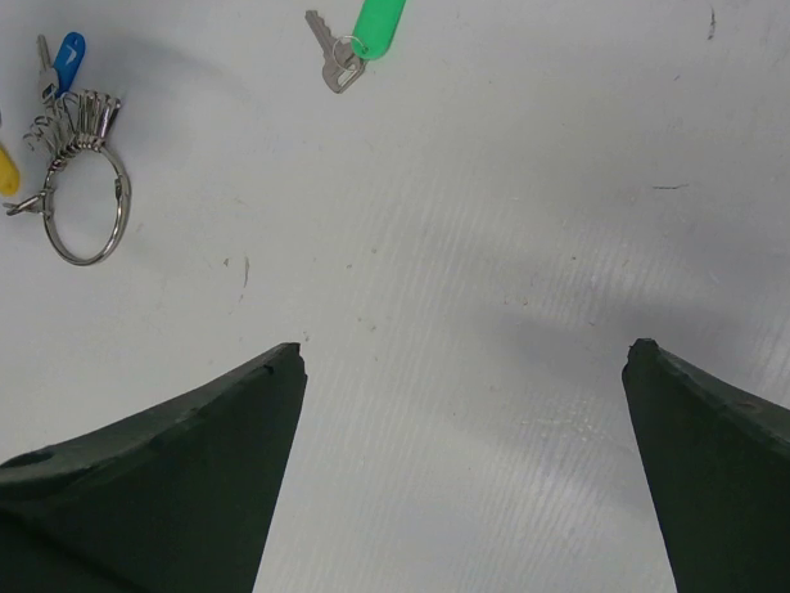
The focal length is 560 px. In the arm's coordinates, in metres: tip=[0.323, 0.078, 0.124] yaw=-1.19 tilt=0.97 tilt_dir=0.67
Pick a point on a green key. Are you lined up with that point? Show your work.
Green key: at (370, 19)
Going straight down, the gripper lands at: (559, 336)
Error right in the image ≈ -0.094 m
Error up in the image ≈ 0.159 m
Image right, in the arm's axes = (cos(yaw), sin(yaw)) = (cos(-1.19), sin(-1.19)) = (0.372, -0.928)
Image up, in the arm's axes = (-sin(yaw), cos(yaw)) = (0.928, 0.372)
Move = error right · image right + error up · image up = -0.094 · (0.372, -0.928) + 0.159 · (0.928, 0.372) = (0.113, 0.146) m
Goal = tip + move = (0.323, 0.078) + (0.113, 0.146) = (0.436, 0.224) m
Length of the move = √(0.113² + 0.146²) = 0.185 m
Lined up (within 0.02 m)? 0.185 ≥ 0.02, so no
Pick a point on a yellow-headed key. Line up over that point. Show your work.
Yellow-headed key: at (0, 169)
Going straight down, the gripper lands at: (559, 336)
Error right in the image ≈ -0.411 m
Error up in the image ≈ 0.113 m
Image right, in the arm's axes = (cos(yaw), sin(yaw)) = (cos(-1.19), sin(-1.19)) = (0.372, -0.928)
Image up, in the arm's axes = (-sin(yaw), cos(yaw)) = (0.928, 0.372)
Move = error right · image right + error up · image up = -0.411 · (0.372, -0.928) + 0.113 · (0.928, 0.372) = (-0.048, 0.423) m
Goal = tip + move = (0.323, 0.078) + (-0.048, 0.423) = (0.275, 0.501) m
Length of the move = √((-0.048)² + 0.423²) = 0.426 m
Lined up before the move (within 0.02 m)? 0.426 ≥ 0.02, so no
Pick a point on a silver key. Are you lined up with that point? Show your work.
Silver key: at (49, 77)
Going straight down, the gripper lands at: (559, 336)
Error right in the image ≈ -0.356 m
Error up in the image ≈ 0.171 m
Image right, in the arm's axes = (cos(yaw), sin(yaw)) = (cos(-1.19), sin(-1.19)) = (0.372, -0.928)
Image up, in the arm's axes = (-sin(yaw), cos(yaw)) = (0.928, 0.372)
Move = error right · image right + error up · image up = -0.356 · (0.372, -0.928) + 0.171 · (0.928, 0.372) = (0.026, 0.394) m
Goal = tip + move = (0.323, 0.078) + (0.026, 0.394) = (0.349, 0.472) m
Length of the move = √(0.026² + 0.394²) = 0.395 m
Lined up (within 0.02 m)? 0.395 ≥ 0.02, so no
